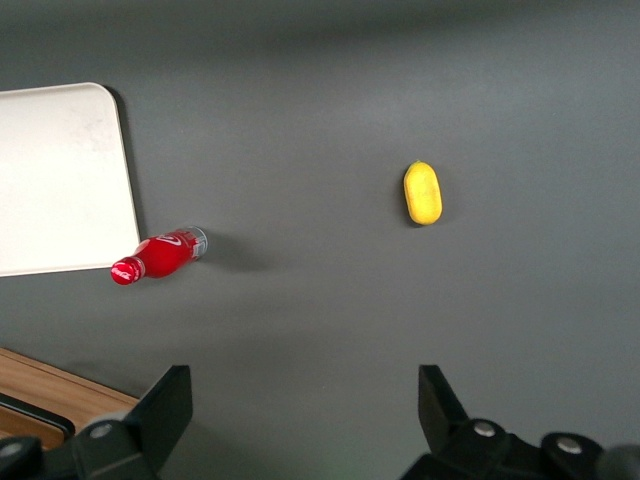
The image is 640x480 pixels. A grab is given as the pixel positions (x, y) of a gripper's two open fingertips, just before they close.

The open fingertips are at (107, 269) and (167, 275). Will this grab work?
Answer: Yes

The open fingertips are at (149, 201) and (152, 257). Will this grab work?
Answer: No

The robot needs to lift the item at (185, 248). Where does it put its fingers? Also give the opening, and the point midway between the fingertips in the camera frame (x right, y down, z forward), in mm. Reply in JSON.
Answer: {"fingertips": [[129, 238], [160, 284]], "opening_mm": 60, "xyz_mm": [-198, 23, 424]}

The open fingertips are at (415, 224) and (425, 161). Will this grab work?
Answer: Yes

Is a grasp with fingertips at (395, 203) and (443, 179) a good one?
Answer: Yes

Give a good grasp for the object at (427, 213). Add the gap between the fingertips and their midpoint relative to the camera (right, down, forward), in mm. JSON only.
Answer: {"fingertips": [[397, 199], [442, 188]], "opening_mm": 65, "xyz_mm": [134, -66, 543]}

